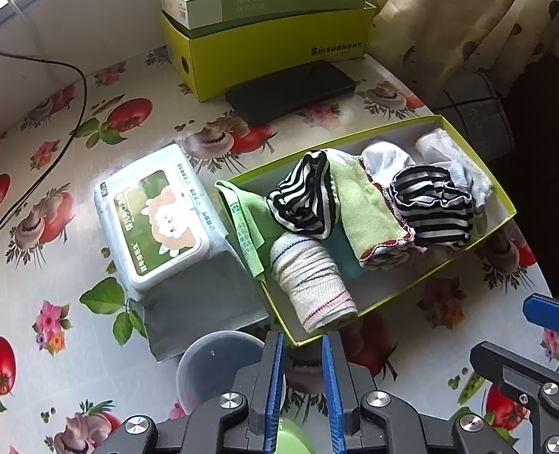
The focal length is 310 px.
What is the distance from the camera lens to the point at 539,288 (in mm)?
260

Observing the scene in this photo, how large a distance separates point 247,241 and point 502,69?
0.88m

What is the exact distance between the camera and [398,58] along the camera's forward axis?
42.5 cm

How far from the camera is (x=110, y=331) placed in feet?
0.78

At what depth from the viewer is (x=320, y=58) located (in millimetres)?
401

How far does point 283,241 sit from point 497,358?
0.17 m

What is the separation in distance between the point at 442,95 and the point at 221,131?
54.4 cm

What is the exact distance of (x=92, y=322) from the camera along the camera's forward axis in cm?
23.9

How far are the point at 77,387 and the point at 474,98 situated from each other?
0.91 metres

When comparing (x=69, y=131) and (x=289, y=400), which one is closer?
(x=289, y=400)

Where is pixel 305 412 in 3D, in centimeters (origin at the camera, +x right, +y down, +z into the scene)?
(2.0, 14.9, 21.3)

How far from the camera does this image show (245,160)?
0.32m

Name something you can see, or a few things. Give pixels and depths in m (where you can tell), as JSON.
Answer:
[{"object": "yellow-green carton", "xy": [272, 50], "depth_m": 0.351}, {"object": "rolled beige sock", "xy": [312, 283], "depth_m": 0.215}, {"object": "shallow lime-green box", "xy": [470, 248]}, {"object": "black cable", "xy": [6, 214]}, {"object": "clear plastic tub", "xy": [213, 367]}, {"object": "thin green cloth", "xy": [247, 223], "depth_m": 0.232}]

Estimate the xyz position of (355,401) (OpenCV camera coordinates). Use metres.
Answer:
(0.021, 0.048, 0.073)

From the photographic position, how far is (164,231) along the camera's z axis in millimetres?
208

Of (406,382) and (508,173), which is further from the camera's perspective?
(508,173)

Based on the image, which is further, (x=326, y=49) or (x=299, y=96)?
(x=326, y=49)

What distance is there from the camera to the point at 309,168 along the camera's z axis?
233 mm
